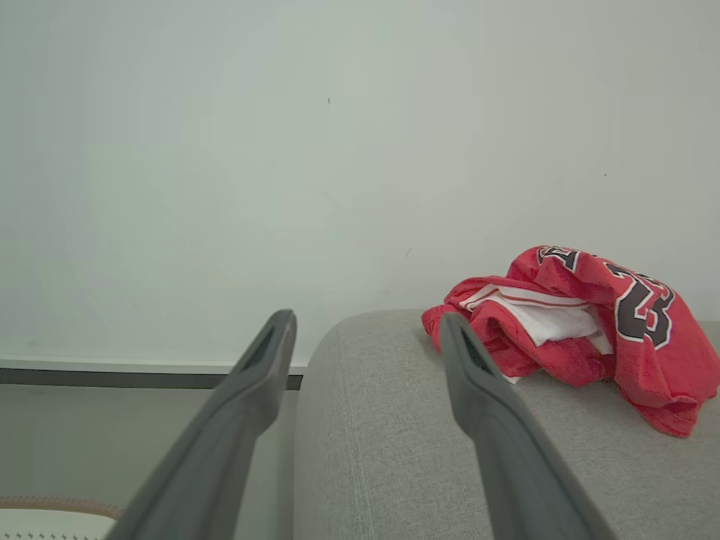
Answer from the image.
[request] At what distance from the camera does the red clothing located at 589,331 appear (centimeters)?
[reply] 33.5 centimetres or so.
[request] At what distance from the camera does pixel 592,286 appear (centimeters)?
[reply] 31.3 centimetres or so.
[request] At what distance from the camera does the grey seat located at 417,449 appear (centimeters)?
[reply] 28.1 centimetres or so.
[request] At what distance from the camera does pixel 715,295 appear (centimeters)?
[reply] 87.7 centimetres or so.
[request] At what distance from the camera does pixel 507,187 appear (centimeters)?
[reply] 70.3 centimetres or so.
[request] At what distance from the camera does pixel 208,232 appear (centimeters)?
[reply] 67.1 centimetres or so.
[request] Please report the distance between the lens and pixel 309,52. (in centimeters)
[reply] Maybe 58.5 centimetres.
